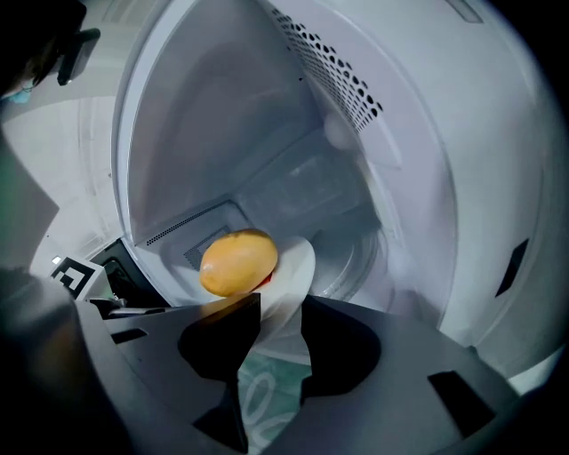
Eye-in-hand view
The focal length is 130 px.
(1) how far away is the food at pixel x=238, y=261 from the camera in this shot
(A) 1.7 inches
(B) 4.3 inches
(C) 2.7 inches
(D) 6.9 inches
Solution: (B) 4.3 inches
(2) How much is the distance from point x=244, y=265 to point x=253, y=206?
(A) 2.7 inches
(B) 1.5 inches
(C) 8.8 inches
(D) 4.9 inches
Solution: (C) 8.8 inches
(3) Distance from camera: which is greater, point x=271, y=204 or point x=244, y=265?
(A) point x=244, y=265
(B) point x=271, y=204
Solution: (B) point x=271, y=204
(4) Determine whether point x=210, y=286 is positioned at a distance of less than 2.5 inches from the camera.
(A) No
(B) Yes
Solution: (A) No
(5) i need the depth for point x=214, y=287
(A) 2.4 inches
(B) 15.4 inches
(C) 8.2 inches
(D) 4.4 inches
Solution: (D) 4.4 inches
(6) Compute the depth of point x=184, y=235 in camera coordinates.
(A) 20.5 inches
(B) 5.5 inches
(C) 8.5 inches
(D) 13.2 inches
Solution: (C) 8.5 inches
